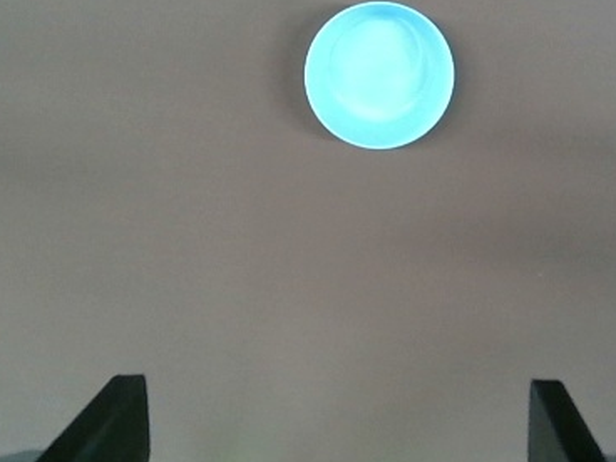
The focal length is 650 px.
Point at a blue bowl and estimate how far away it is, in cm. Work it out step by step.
Pixel: (380, 62)
Endpoints: (305, 75), (452, 75)
Size in pixels = 452 - 305 = 147 px
Physical size ~ 12.1 cm
Distance from the camera = focal length * physical size / size in pixels = 650 * 12.1 / 147 = 53.5 cm
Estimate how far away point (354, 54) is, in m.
0.552
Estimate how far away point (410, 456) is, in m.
0.683
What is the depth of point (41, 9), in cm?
53.5
